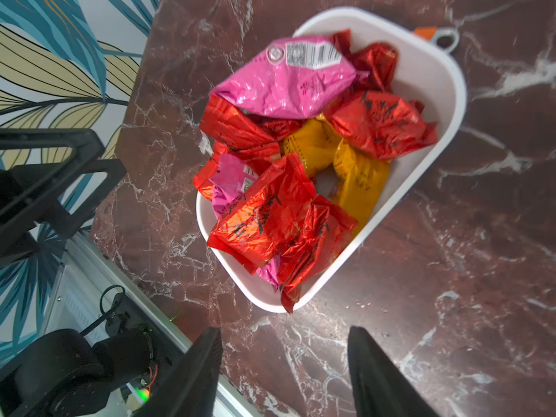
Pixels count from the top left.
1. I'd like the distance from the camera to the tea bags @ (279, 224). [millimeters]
It's about 190 millimeters away.
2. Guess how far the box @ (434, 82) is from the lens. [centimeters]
I'd say 17.8 centimeters.
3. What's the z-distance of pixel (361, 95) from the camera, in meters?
Depth: 0.182 meters.
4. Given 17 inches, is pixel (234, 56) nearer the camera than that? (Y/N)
Y
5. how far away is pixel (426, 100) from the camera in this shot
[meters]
About 0.213 meters.
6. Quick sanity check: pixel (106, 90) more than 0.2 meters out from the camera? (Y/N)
Y
